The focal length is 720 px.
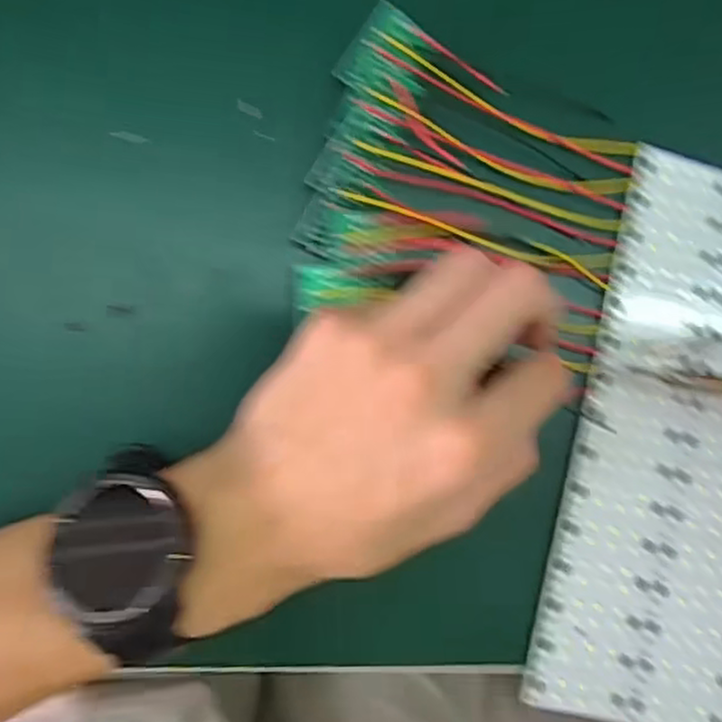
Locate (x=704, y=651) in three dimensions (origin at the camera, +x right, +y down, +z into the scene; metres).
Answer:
(0.145, 0.121, 0.328)

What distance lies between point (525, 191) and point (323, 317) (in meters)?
0.12

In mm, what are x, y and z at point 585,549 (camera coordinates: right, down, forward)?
(93, 77, 314)

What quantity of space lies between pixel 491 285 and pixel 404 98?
0.10 metres

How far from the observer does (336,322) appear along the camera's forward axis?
9.61 inches

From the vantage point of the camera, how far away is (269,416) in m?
0.25

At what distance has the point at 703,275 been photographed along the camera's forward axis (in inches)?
12.57

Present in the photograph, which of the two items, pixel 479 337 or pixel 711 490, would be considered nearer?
pixel 479 337

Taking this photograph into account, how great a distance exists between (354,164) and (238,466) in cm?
12.4

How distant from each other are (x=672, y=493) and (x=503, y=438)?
0.12 meters

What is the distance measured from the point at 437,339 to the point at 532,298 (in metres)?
0.04

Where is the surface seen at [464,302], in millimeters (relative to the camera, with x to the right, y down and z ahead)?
(34, -20, 234)

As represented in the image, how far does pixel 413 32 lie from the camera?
0.28 m

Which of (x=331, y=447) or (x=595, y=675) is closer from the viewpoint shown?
(x=331, y=447)

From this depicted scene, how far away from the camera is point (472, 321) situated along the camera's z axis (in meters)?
0.23

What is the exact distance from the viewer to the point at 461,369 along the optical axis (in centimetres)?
23.2

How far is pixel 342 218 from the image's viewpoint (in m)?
0.28

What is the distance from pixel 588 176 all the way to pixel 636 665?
0.21 m

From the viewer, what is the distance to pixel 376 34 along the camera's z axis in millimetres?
275

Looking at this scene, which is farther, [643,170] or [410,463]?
[643,170]

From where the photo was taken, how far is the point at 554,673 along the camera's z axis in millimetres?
311
